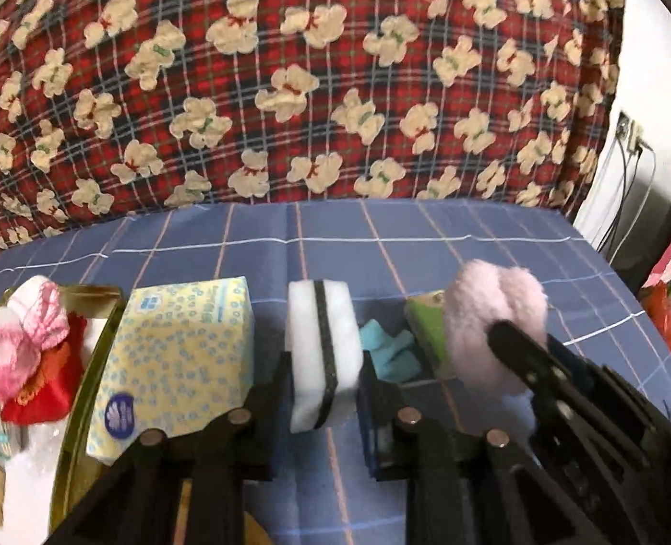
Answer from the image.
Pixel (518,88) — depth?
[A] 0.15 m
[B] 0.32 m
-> [B] 0.32 m
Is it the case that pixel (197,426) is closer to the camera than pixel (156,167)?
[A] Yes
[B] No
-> [A] Yes
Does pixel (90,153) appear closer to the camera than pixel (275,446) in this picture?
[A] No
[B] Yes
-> [A] No
